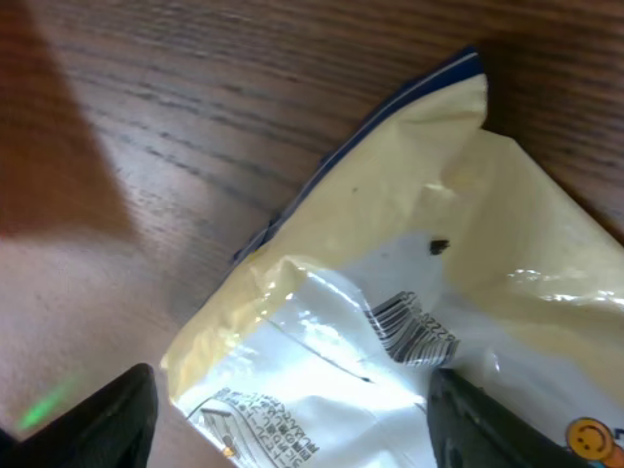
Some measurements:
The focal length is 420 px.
To be in the horizontal centre of the wrist-camera image, the barcode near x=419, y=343 would need to be nudged to the left.
Compared with the jaws, the snack bag near x=433, y=261 is further to the right in the image.
In image terms, the vertical direction the snack bag near x=433, y=261 must move to reach the barcode is down.
